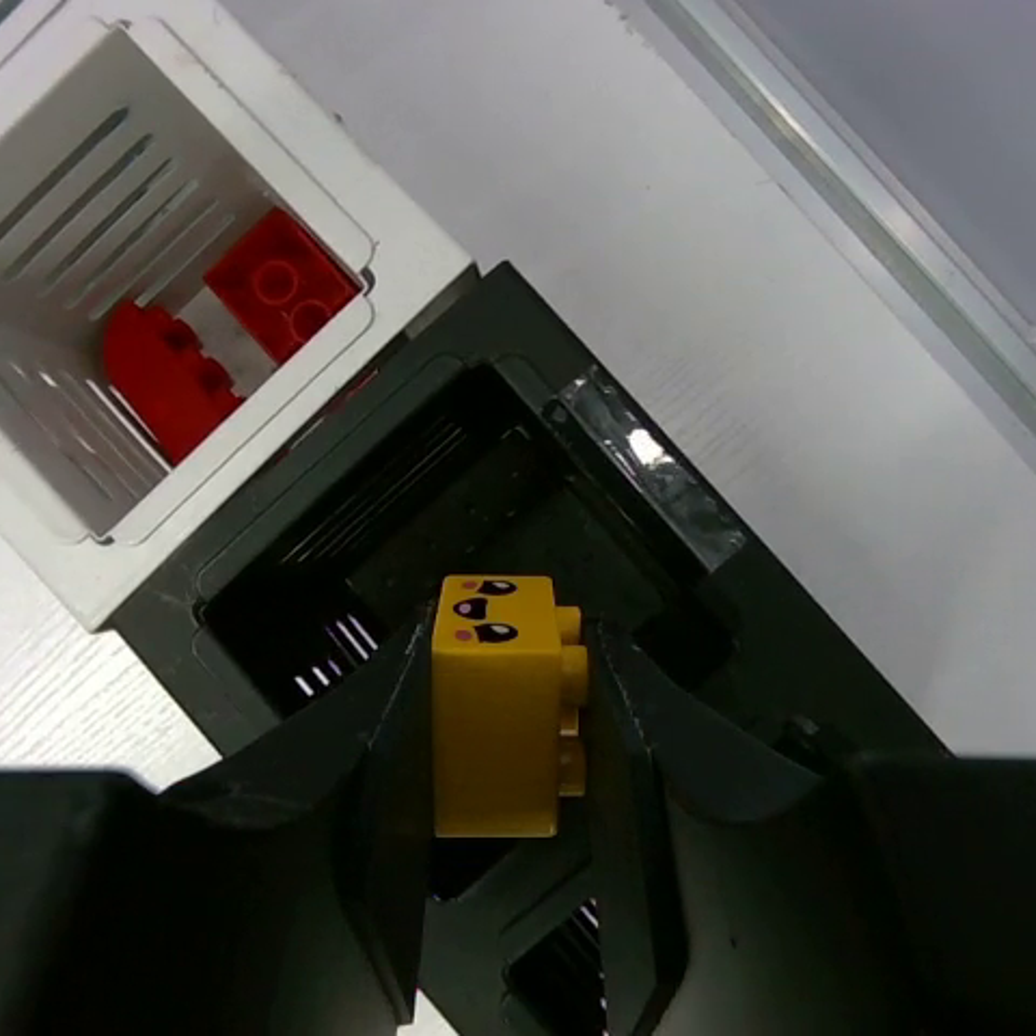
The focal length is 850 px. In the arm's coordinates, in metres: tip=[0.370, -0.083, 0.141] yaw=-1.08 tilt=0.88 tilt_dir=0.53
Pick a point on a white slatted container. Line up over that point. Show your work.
White slatted container: pixel (83, 167)
Spot straight below the gripper: (510, 633)
Error right in the image ≈ -0.098 m
Error up in the image ≈ 0.101 m
Image right, in the arm's axes = (cos(yaw), sin(yaw)) = (cos(-1.08), sin(-1.08)) = (0.471, -0.882)
Image up, in the arm's axes = (-sin(yaw), cos(yaw)) = (0.882, 0.471)
Move = error right * image right + error up * image up = -0.098 * (0.471, -0.882) + 0.101 * (0.882, 0.471) = (0.043, 0.134) m
Target = tip + move = (0.370, -0.083) + (0.043, 0.134) = (0.413, 0.051) m
Length of the move = sqrt(0.043^2 + 0.134^2) = 0.141 m
Already lined up (within 0.02 m)? 0.141 >= 0.02, so no
